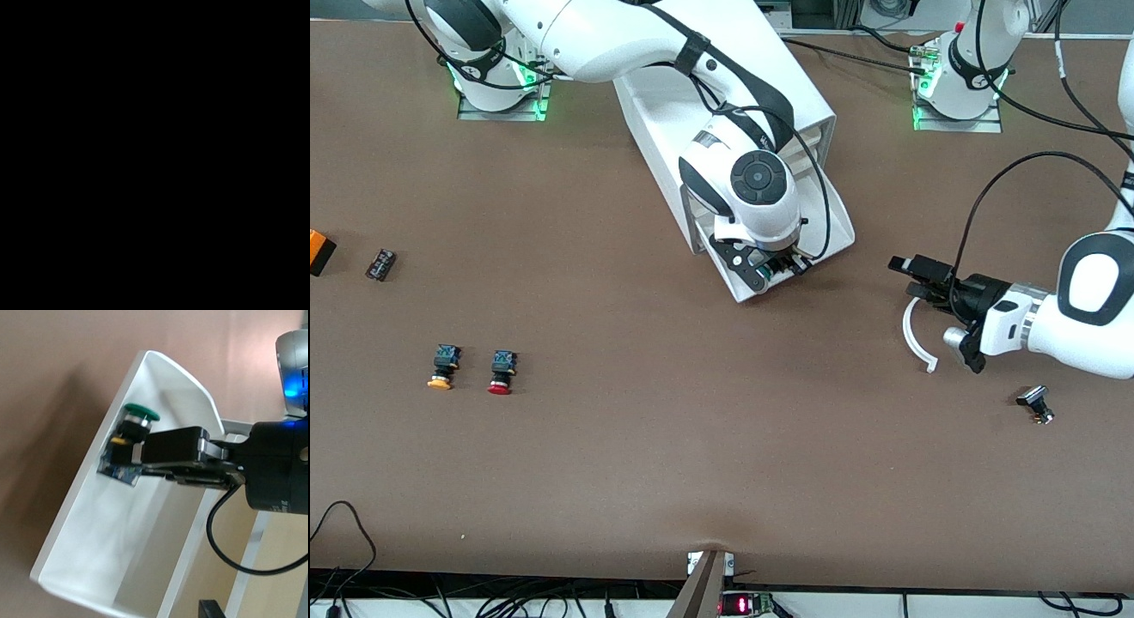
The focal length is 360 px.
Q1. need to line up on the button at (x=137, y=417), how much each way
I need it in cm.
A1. 3.0 right; 9.8 up

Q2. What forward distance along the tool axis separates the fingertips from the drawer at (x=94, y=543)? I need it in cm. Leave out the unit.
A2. 22.9

